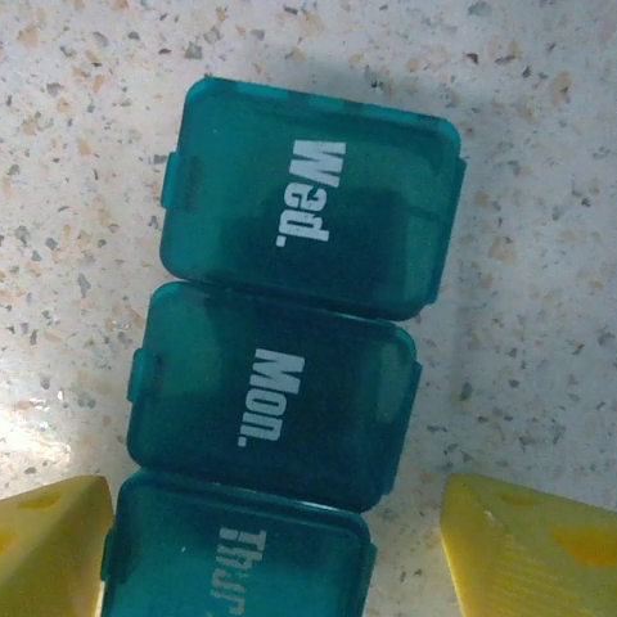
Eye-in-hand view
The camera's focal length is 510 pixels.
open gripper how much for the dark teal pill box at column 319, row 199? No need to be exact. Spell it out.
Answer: Three centimetres
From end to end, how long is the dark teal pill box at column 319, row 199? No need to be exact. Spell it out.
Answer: Four centimetres
